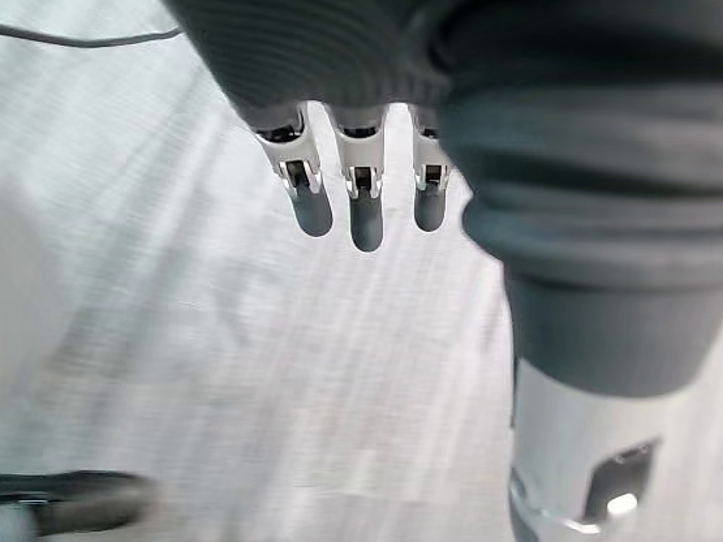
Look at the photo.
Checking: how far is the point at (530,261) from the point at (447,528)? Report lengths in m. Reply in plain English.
Looks like 0.784 m.
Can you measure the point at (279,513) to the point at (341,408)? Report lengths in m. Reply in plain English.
About 0.165 m.
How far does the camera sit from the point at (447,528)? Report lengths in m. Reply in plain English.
0.678 m, roughly.
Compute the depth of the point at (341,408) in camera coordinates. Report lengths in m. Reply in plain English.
It's roughly 0.603 m from the lens.
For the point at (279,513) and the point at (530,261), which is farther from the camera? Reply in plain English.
The more distant is the point at (279,513).
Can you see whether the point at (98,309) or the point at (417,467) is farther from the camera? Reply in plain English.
Looks like the point at (417,467).
